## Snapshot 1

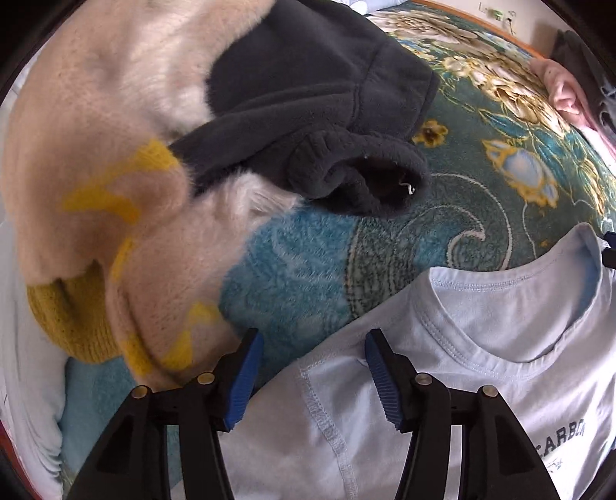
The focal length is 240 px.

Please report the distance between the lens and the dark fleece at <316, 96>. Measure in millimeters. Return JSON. {"result_mm": 93}
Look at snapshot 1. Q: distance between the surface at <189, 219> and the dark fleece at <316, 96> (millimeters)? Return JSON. {"result_mm": 83}
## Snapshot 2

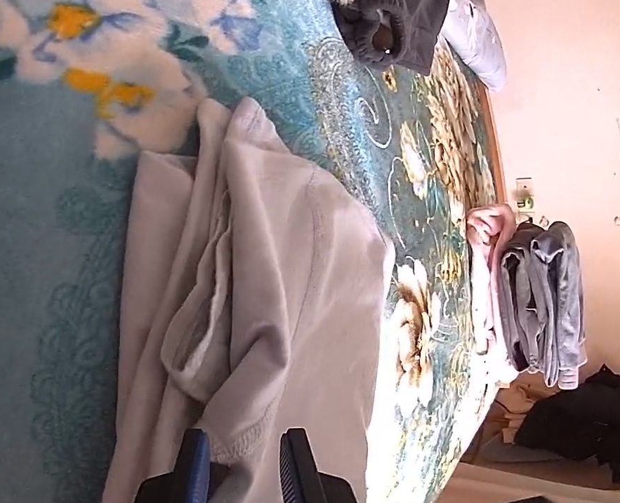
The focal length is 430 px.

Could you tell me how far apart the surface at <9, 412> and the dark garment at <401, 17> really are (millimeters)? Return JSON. {"result_mm": 384}
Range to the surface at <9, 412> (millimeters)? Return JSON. {"result_mm": 114}
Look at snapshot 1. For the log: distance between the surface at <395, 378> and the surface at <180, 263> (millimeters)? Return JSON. {"result_mm": 84}
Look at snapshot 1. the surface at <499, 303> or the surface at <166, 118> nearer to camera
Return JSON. {"result": "surface at <166, 118>"}
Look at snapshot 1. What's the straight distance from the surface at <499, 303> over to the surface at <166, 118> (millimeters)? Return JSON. {"result_mm": 195}
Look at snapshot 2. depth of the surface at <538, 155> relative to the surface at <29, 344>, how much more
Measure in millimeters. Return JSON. {"result_mm": 1833}
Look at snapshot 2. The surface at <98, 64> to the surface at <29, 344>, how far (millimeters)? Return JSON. {"result_mm": 122}
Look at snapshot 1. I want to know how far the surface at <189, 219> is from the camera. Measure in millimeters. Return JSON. {"result_mm": 75}
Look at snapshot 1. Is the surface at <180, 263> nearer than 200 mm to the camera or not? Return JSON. {"result": true}
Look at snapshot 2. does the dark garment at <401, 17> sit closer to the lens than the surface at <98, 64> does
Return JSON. {"result": false}
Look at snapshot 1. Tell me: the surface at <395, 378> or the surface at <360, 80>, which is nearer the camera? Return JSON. {"result": "surface at <395, 378>"}
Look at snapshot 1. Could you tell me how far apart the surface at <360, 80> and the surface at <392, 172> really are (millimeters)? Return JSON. {"result_mm": 68}
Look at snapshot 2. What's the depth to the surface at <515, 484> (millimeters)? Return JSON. {"result_mm": 1256}
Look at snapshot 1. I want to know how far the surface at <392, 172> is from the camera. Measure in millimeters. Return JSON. {"result_mm": 98}
